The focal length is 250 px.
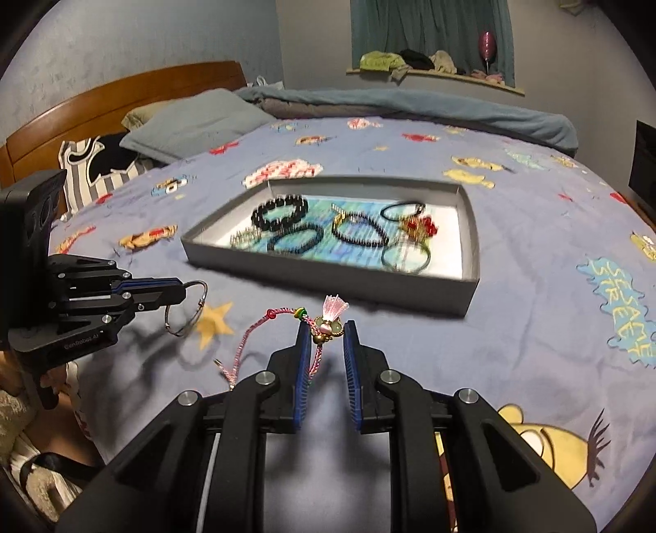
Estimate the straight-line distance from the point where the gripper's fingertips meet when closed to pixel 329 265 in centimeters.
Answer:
6.4

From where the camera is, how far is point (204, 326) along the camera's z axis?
0.640ft

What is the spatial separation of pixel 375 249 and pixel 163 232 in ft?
1.085

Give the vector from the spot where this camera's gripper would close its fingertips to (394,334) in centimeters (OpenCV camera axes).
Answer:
(4.6, 0.8, 3.2)

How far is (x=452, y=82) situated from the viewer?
4.946 feet

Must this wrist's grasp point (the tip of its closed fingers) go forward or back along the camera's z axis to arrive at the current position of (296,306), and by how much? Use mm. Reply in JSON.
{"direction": "forward", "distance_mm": 67}

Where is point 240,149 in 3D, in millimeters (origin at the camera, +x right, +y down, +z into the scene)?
(-265, -374, 698)

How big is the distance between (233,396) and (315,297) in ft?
0.450

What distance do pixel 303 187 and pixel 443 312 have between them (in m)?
0.279

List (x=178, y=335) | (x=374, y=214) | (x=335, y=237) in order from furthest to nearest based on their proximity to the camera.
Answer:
(x=374, y=214) → (x=335, y=237) → (x=178, y=335)

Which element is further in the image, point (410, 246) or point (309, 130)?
point (309, 130)

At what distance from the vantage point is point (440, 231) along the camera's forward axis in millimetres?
250

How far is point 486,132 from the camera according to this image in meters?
0.804

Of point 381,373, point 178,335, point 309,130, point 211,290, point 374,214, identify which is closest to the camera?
point 381,373

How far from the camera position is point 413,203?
0.305m

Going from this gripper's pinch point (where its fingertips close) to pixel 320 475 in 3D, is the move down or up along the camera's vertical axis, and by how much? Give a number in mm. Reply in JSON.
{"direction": "down", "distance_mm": 74}

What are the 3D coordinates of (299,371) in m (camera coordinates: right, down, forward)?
(-0.009, 0.036, 0.083)

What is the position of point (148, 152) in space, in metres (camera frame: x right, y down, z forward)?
(-0.666, -0.439, 0.706)

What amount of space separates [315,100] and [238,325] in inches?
49.46

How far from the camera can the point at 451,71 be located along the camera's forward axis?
1.511 meters

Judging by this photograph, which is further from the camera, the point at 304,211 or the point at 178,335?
the point at 304,211

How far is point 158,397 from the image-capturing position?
14.5cm

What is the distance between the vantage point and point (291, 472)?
10.4 centimetres

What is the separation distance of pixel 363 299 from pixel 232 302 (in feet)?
0.370

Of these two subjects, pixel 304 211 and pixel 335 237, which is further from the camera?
pixel 304 211

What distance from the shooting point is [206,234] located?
0.292 m

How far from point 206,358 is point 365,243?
18.2cm
